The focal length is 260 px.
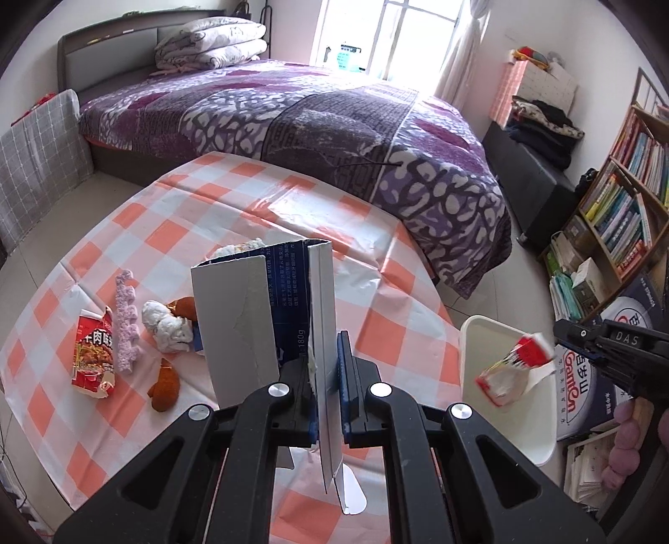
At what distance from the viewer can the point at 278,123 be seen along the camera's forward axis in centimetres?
48.6

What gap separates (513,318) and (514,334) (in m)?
0.51

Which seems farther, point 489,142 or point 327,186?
point 489,142

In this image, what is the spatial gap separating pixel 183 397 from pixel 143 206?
1.127 feet

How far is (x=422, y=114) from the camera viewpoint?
76.0cm

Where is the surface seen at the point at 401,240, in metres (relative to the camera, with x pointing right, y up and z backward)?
(0.125, 0.064, -0.431)

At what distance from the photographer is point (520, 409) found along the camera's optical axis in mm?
334

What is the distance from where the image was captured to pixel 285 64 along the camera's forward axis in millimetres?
1354

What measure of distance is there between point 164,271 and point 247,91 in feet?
2.09

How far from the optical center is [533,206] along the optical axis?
2.986 feet

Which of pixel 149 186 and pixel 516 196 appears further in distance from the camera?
pixel 516 196

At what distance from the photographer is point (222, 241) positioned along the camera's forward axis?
13.78 inches

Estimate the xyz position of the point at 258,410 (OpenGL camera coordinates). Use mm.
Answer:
(-21, -39, -66)

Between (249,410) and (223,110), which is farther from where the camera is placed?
(223,110)

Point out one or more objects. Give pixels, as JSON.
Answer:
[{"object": "torn blue carton", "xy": [268, 309]}]

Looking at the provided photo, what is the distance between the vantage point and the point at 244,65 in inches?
46.95

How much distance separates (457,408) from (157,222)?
0.45m

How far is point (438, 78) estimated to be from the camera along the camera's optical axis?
1.61 meters
